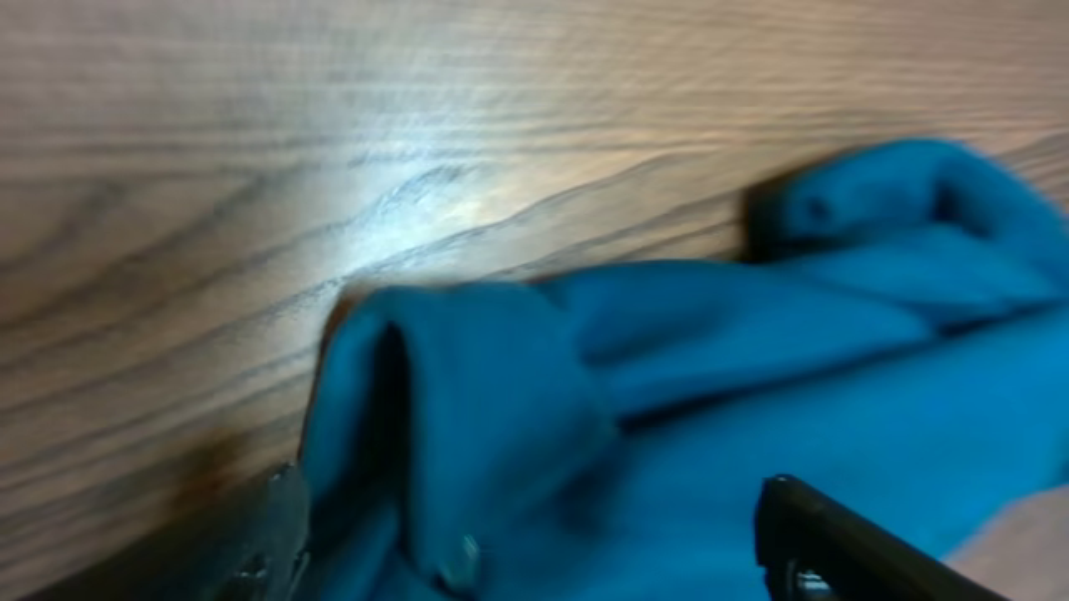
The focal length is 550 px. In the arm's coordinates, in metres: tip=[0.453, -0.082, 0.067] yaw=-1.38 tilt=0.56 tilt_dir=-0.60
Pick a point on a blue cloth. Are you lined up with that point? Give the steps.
Blue cloth: at (558, 419)
Going straight down, the gripper lands at: (477, 440)
Offset right in the image: about 0.023 m
Offset up in the image: about 0.001 m
Image right, in the arm's axes = (cos(yaw), sin(yaw)) = (cos(-1.38), sin(-1.38)) = (0.190, -0.982)
Image up, in the arm's axes = (-sin(yaw), cos(yaw)) = (0.982, 0.190)
Move = offset right * image right + offset up * image up = 0.023 * (0.190, -0.982) + 0.001 * (0.982, 0.190) = (0.005, -0.022) m
New position = tip + move = (0.453, -0.082) + (0.005, -0.022) = (0.458, -0.104) m
Length of the move = sqrt(0.005^2 + (-0.022)^2) = 0.023 m
Lined up (within 0.02 m)? 0.023 >= 0.02, so no
